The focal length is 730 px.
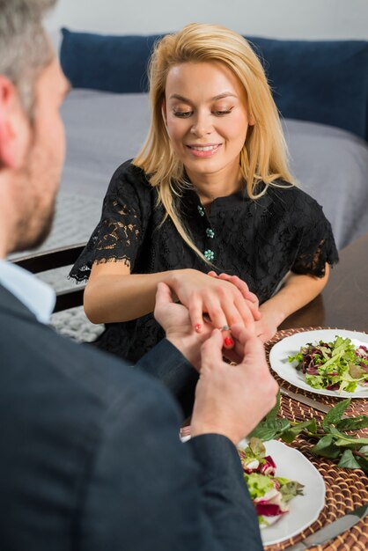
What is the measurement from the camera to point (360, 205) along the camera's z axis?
124 inches

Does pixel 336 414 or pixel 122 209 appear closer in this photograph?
pixel 336 414

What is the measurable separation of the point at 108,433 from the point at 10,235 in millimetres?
249

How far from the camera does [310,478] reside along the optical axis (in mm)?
943

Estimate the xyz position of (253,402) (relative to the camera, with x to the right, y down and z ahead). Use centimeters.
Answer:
(8, 14, 82)

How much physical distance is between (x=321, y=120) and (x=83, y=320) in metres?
1.53

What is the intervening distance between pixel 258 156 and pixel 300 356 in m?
0.69

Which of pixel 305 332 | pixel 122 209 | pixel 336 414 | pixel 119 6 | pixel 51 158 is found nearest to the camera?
pixel 51 158

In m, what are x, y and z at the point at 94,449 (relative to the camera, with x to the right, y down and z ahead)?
(-0.07, 0.13, 0.53)

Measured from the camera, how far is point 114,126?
12.7ft

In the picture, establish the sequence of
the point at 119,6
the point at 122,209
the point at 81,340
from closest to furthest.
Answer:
the point at 122,209
the point at 81,340
the point at 119,6

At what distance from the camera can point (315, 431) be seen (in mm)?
1057

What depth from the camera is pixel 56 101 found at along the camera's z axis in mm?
709

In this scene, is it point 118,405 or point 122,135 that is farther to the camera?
point 122,135

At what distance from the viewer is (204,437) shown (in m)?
0.76

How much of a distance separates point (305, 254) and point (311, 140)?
5.44 ft

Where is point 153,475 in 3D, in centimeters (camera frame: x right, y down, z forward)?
(-2, 15, 57)

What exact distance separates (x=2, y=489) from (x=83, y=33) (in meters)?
4.30

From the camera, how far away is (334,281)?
1.77 metres

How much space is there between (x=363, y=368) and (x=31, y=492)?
0.85 meters

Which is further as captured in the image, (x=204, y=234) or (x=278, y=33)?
(x=278, y=33)

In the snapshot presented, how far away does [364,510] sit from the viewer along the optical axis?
2.89ft

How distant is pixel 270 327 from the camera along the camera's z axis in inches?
57.4
